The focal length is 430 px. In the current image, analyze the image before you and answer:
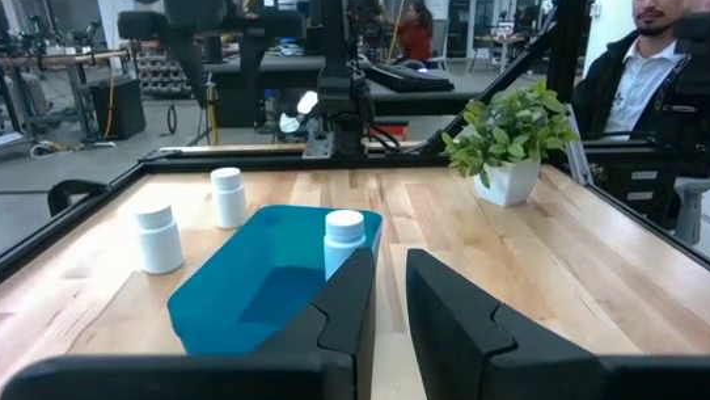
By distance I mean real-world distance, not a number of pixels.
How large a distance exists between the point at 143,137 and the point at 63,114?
0.668 m

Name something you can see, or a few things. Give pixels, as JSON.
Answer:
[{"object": "person", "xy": [663, 72]}]

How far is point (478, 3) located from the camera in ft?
12.476

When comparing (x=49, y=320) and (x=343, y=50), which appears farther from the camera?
(x=343, y=50)

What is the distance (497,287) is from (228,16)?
0.383m

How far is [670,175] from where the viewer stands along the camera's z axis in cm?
78.8

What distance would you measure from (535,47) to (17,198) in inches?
120.71

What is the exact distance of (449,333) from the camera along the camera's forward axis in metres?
0.073

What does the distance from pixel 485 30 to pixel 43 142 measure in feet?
12.894

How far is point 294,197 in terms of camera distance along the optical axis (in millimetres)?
652

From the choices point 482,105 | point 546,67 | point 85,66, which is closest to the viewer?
point 482,105

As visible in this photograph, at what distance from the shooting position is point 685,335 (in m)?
0.361

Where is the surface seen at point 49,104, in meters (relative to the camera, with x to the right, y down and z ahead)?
(-2.643, -0.826, 3.593)

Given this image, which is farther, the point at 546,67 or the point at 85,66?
the point at 85,66

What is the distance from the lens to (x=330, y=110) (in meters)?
0.730

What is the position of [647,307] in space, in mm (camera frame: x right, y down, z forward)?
(274, 101, 397)

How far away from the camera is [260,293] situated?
1.395ft

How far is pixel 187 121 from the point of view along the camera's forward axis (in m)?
3.989
